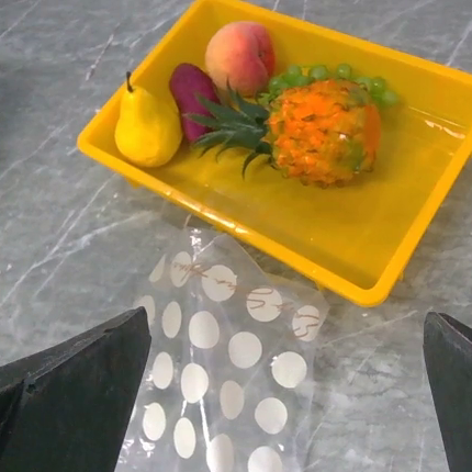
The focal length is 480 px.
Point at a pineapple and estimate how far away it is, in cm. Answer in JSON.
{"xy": [313, 128], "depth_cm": 41.8}
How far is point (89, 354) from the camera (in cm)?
10.9
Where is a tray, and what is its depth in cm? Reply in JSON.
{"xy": [341, 233], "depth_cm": 47.6}
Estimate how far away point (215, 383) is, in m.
0.367
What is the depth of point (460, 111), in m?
0.486
